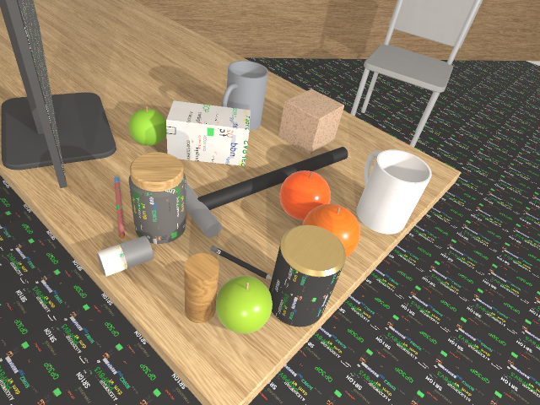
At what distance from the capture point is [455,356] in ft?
4.49

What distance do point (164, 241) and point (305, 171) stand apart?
23.2 cm

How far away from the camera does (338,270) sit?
16.21 inches

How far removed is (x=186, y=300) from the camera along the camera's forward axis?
43.9 cm

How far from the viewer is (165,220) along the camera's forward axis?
0.51m

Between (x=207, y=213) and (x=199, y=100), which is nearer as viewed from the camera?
(x=207, y=213)

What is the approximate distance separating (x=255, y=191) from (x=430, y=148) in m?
2.07

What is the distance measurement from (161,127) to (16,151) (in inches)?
9.05

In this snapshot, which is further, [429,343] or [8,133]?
[429,343]

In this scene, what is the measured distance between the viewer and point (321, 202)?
1.880 ft

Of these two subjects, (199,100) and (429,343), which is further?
(429,343)

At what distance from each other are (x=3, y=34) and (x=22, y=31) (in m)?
0.78

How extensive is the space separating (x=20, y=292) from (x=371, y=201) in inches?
49.86

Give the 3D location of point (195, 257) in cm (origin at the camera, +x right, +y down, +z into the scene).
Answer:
(-8.2, 6.0, 42.4)

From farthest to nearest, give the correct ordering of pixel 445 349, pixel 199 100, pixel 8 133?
pixel 445 349 → pixel 199 100 → pixel 8 133

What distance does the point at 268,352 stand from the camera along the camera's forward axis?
44.5 centimetres

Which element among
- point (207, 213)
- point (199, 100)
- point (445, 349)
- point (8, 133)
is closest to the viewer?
point (207, 213)

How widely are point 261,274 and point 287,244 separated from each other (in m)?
0.11

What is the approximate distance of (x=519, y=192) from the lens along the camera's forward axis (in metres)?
2.19

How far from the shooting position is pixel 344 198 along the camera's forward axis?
0.67 meters

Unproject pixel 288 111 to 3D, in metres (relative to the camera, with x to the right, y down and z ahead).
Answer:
(0.035, -0.173, 0.738)

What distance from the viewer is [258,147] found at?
29.41 inches

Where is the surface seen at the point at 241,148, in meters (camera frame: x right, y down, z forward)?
(-0.049, -0.093, 0.670)
